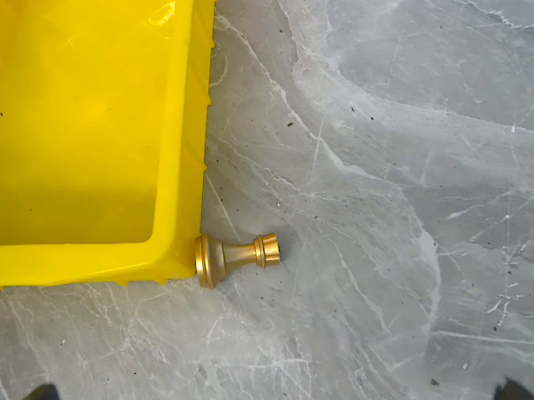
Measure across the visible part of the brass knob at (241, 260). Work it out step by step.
Physical span ≈ 4.6 cm
Opposite edges: (196, 260), (279, 260)
Apparent span = 279 − 196 = 83 px
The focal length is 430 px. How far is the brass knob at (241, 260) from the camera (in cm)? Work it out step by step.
Distance = focal length × physical span / apparent span = 430 × 4.6 / 83 = 23.8 cm
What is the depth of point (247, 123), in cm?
29.7
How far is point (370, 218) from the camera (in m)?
0.261
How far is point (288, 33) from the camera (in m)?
0.326
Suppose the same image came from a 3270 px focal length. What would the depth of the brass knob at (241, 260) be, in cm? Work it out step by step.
Distance = focal length × physical span / apparent span = 3270 × 4.6 / 83 = 181.2 cm
